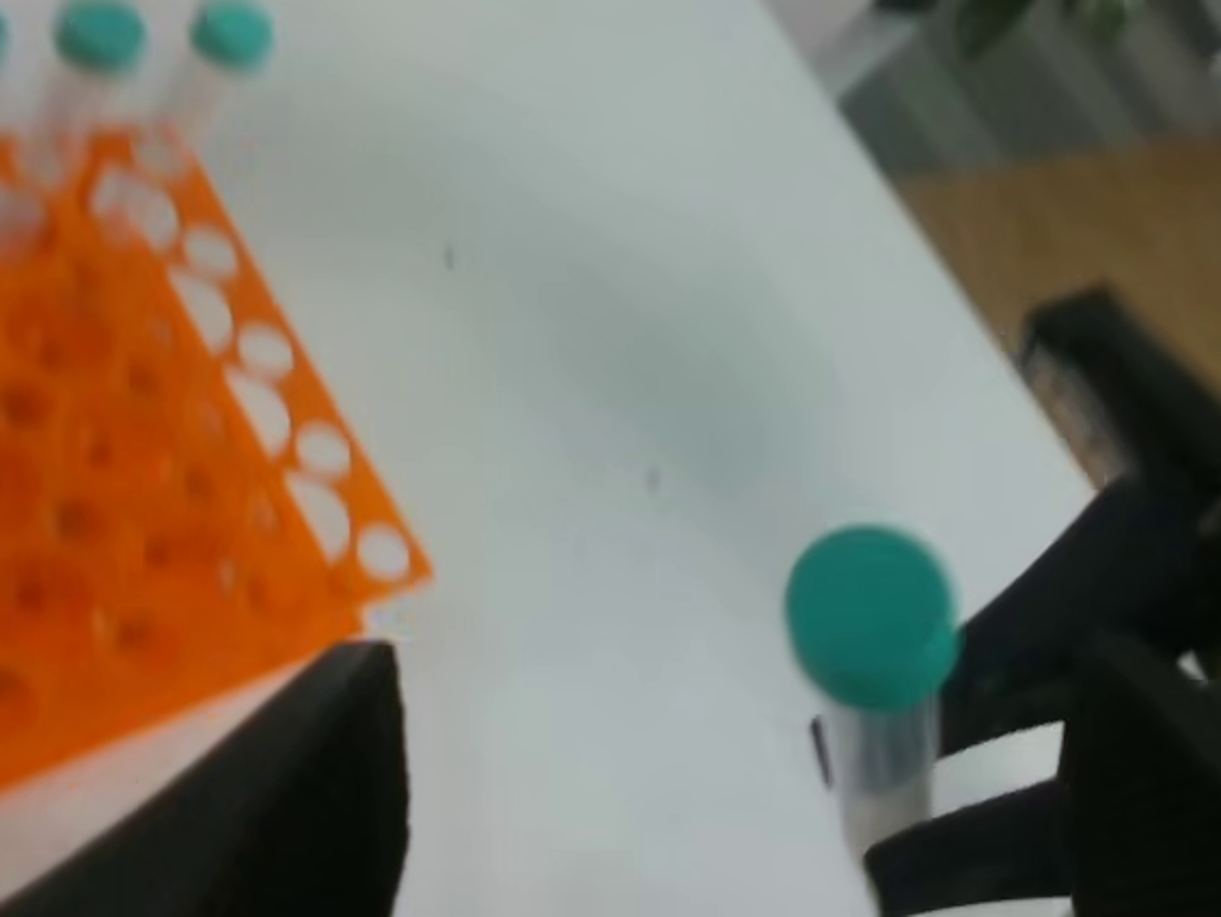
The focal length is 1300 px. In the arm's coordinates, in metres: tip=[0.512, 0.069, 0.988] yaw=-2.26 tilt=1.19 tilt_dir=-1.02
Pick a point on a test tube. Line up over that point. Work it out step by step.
Test tube: pixel (98, 35)
Spot straight below the gripper: below the picture
Offset right in the picture ≈ -0.066 m
Offset up in the picture ≈ 0.219 m
Picture right, in the arm's axes = (cos(yaw), sin(yaw)) = (cos(-2.26), sin(-2.26)) = (-0.636, -0.772)
Picture up, in the arm's axes = (-sin(yaw), cos(yaw)) = (0.772, -0.636)
Move = offset right · picture right + offset up · picture up = -0.066 · (-0.636, -0.772) + 0.219 · (0.772, -0.636) = (0.211, -0.088) m
Goal = tip + move = (0.512, 0.069) + (0.211, -0.088) = (0.723, -0.019) m
Distance to move = √(0.211² + (-0.088)²) = 0.229 m
Lined up to begin with (within 0.02 m)? 0.229 ≥ 0.02, so no
